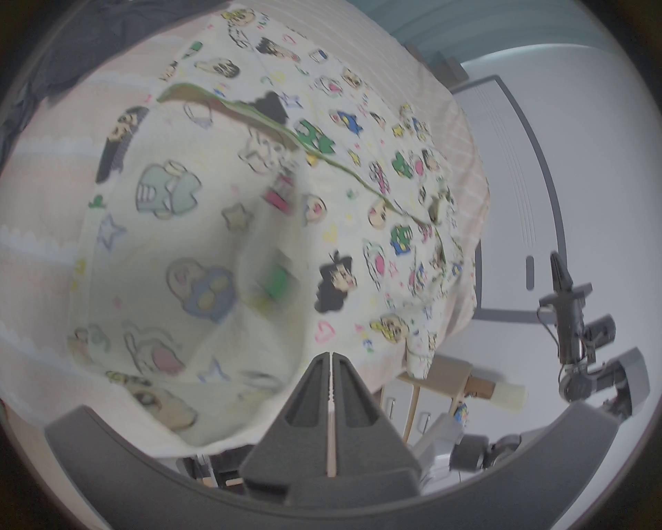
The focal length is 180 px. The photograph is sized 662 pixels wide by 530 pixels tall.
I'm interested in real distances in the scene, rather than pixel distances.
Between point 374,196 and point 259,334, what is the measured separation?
0.198m

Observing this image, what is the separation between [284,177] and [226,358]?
0.503 ft

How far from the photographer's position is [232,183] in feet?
0.401

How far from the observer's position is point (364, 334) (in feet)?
0.602

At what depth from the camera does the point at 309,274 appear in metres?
0.161

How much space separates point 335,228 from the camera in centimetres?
18.1

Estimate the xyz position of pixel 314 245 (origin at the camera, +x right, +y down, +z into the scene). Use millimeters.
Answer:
(-15, -18, 165)

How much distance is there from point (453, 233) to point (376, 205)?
1.118 ft

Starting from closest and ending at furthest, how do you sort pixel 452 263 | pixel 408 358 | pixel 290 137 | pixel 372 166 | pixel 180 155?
pixel 180 155 → pixel 290 137 → pixel 372 166 → pixel 408 358 → pixel 452 263

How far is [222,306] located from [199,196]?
0.268 feet

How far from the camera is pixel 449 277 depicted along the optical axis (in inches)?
13.82

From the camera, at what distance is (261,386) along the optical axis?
0.120 meters

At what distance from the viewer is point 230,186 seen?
0.121 m

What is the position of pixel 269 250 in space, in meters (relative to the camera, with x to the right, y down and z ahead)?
(-0.049, -0.012, 0.140)

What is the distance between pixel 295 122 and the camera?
0.147m

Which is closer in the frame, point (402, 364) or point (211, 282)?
point (211, 282)

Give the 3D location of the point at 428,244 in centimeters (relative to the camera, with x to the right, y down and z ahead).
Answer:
(17.0, -3.5, 28.7)

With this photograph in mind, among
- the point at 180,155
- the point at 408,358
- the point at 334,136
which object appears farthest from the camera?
the point at 408,358

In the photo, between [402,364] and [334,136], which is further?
[402,364]

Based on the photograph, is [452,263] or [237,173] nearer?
[237,173]

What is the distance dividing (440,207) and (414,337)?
260mm

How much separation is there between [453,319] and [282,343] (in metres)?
0.507

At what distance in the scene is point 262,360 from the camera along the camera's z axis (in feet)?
0.407
